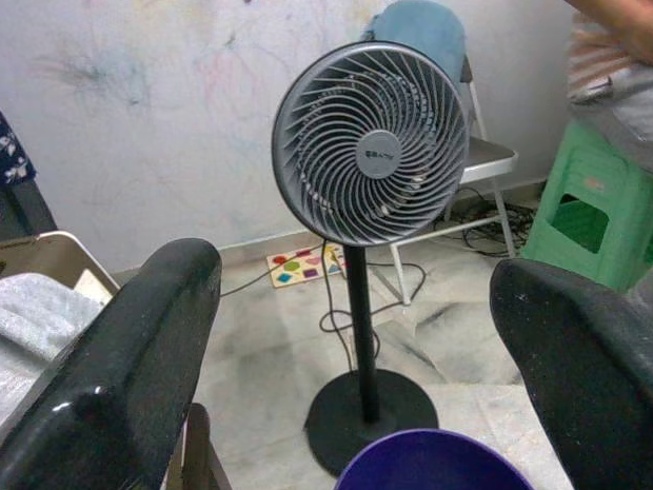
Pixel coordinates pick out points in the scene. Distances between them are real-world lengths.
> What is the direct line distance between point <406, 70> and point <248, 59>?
34.2 in
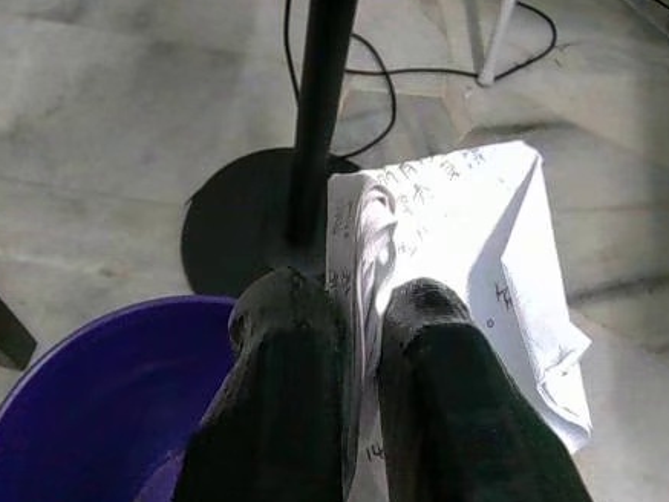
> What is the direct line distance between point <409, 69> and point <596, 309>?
17.4 in
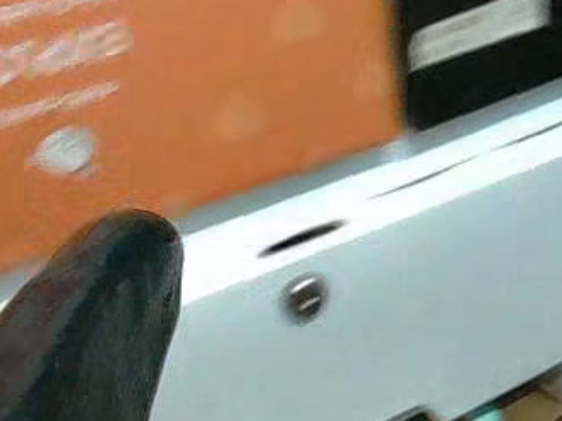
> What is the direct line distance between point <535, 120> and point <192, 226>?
7.3 in
